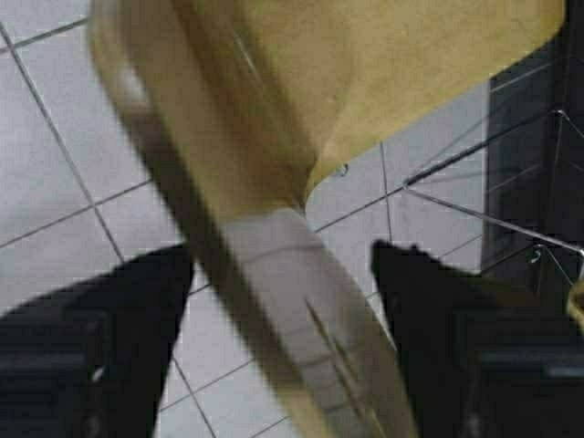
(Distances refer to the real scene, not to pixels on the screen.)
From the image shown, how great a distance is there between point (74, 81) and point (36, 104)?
6.3 centimetres

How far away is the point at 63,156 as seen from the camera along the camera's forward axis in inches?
35.85

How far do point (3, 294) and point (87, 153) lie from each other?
0.27m

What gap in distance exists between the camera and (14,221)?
3.028 feet

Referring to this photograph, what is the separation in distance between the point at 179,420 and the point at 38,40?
0.89 metres

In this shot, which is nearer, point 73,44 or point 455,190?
point 73,44

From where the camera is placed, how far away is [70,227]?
973 millimetres

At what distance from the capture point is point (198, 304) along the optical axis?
1.23 meters

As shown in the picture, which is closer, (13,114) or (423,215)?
(13,114)

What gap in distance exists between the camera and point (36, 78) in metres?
0.84

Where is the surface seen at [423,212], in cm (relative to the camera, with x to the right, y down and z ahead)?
(31.0, -5.8, 145.7)

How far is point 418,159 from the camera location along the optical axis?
4.465 ft

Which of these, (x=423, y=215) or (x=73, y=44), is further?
(x=423, y=215)

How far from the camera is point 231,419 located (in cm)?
146.8

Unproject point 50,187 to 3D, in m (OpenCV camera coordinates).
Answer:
(-0.373, -0.075, 0.925)

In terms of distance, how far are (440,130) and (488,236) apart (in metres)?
0.42

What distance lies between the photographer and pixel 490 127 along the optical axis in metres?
1.43

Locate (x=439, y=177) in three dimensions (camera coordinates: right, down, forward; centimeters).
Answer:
(33.9, -13.8, 142.1)

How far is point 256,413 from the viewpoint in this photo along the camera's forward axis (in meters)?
1.50

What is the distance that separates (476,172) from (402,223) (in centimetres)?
22.6

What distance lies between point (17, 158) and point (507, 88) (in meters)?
1.05
